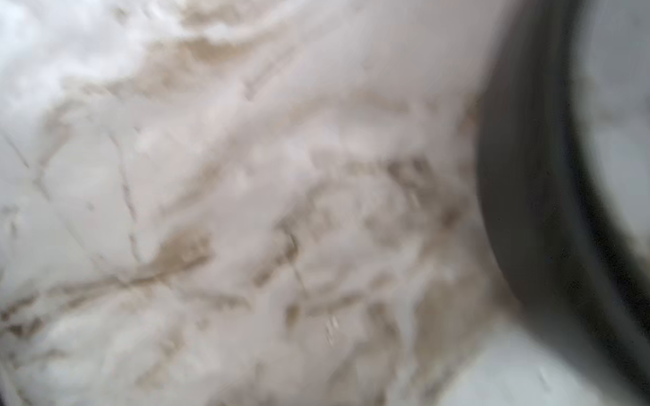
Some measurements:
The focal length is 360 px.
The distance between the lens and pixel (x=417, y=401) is 89 mm.
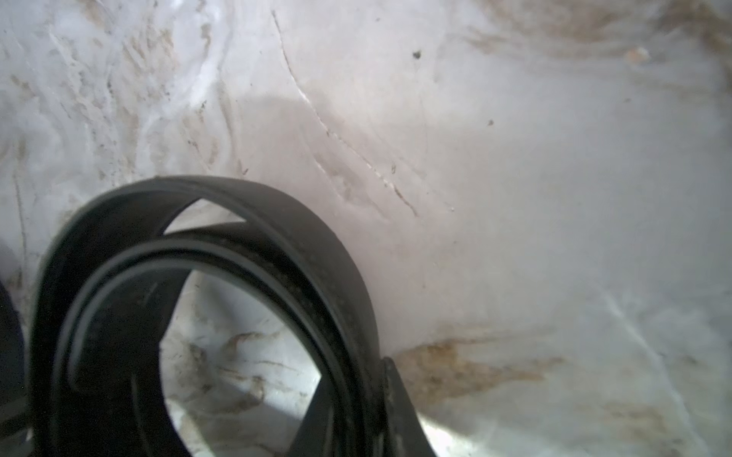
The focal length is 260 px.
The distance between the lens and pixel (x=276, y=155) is 111 mm.
